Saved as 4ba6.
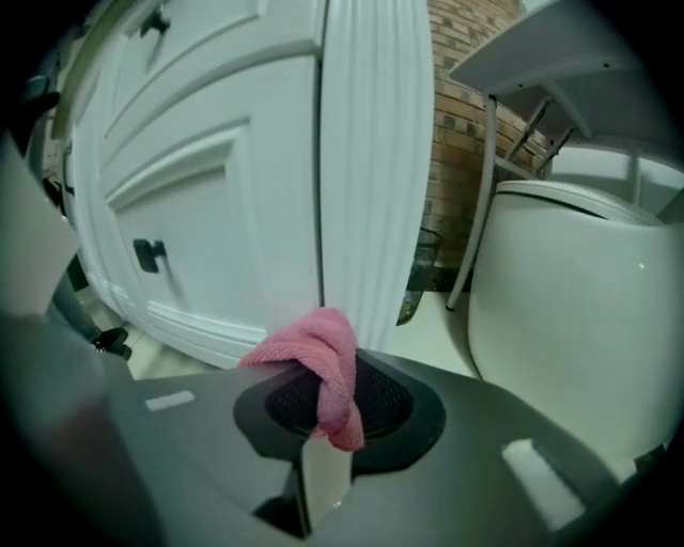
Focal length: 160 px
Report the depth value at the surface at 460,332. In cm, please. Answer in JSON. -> {"estimate_cm": 40.2}
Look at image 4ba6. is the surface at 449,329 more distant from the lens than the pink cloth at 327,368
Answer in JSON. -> {"estimate": true}
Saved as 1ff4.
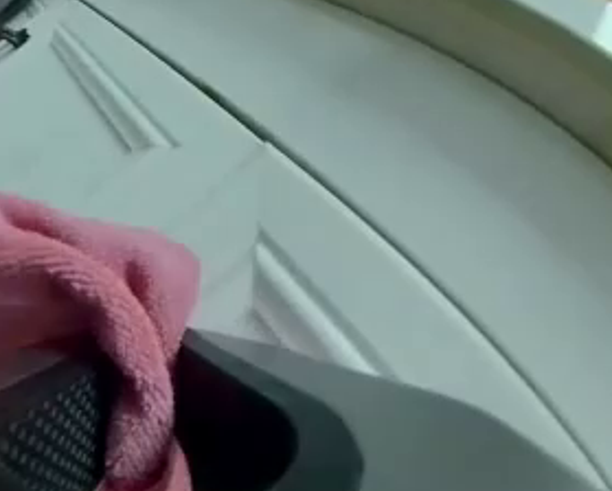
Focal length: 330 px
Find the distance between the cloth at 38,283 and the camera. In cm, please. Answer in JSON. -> {"estimate_cm": 7.1}
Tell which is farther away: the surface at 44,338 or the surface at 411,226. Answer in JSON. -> {"estimate": "surface at 411,226"}
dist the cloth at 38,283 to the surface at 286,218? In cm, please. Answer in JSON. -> {"estimate_cm": 8.8}
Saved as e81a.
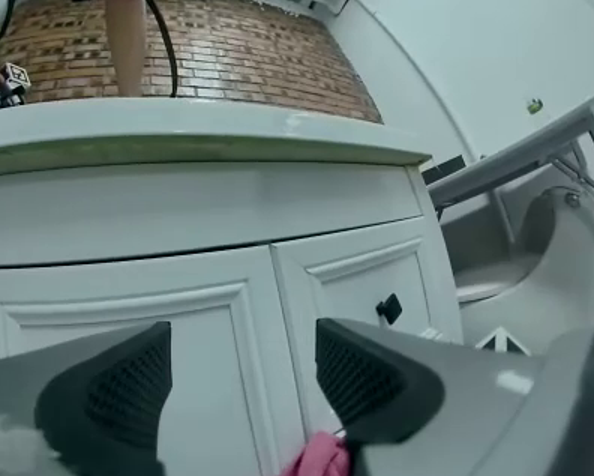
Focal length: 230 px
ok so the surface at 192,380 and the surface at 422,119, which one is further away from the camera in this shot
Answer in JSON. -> {"estimate": "surface at 422,119"}
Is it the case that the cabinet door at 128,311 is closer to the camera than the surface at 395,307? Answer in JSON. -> {"estimate": true}
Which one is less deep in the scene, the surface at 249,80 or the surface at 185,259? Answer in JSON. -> {"estimate": "surface at 185,259"}
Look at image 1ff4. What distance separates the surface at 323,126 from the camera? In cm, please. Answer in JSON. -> {"estimate_cm": 14.5}
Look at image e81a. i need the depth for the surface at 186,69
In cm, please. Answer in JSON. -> {"estimate_cm": 73.0}
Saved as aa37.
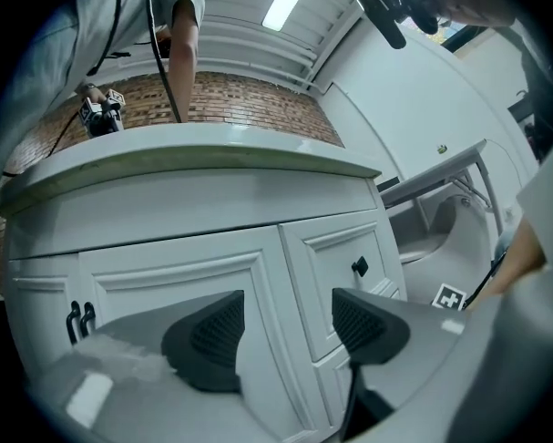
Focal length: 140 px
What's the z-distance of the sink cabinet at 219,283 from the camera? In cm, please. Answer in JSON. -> {"estimate_cm": 14.9}
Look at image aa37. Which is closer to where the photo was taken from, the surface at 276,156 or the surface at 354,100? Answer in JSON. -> {"estimate": "surface at 276,156"}
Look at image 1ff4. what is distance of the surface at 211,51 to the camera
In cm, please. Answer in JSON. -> {"estimate_cm": 16.5}
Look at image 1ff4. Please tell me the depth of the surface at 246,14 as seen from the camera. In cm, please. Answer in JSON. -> {"estimate_cm": 17.4}
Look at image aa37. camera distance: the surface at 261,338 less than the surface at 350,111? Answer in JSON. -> {"estimate": true}
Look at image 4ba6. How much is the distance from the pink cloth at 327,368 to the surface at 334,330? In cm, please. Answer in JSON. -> {"estimate_cm": 2.3}
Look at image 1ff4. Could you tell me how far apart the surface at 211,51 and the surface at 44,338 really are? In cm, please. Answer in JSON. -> {"estimate_cm": 17.0}
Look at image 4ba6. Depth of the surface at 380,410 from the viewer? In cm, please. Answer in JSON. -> {"estimate_cm": 7.4}
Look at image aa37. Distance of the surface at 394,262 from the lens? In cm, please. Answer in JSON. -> {"estimate_cm": 28.5}
